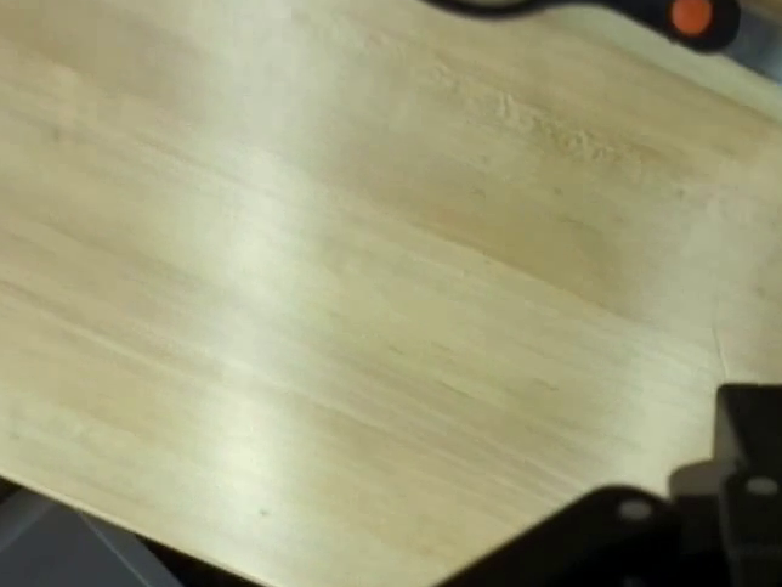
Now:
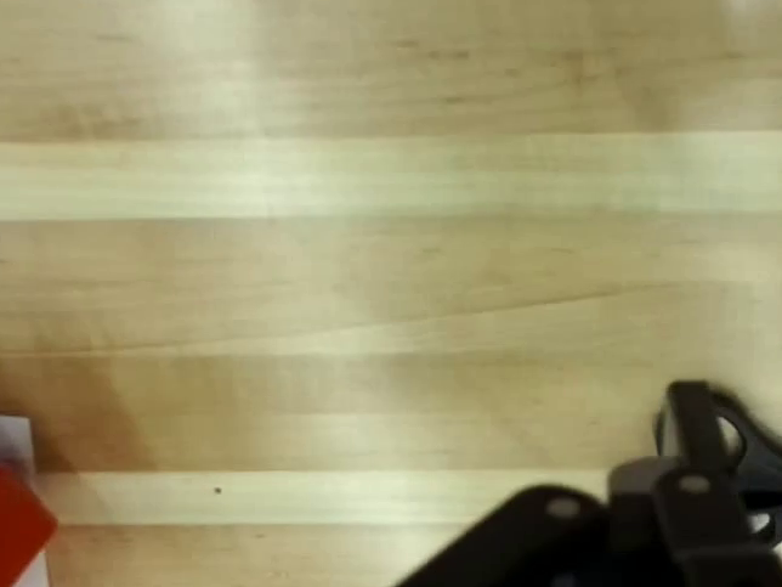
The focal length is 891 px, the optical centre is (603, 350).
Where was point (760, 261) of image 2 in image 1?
out of view
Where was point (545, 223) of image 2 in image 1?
out of view
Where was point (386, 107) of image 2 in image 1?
out of view
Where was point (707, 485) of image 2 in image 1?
on the gripper
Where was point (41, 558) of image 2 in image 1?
out of view
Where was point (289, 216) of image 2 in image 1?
out of view
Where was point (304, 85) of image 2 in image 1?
out of view
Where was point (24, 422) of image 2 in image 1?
out of view
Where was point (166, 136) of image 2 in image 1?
out of view
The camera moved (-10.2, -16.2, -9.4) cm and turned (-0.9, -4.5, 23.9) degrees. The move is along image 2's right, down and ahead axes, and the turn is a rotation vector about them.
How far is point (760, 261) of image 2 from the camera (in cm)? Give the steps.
Same point in image 1: out of view, so can't triangulate
Estimated depth ~ 30.6 cm
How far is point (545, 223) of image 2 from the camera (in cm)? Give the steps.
Same point in image 1: out of view, so can't triangulate
Estimated depth ~ 30.0 cm
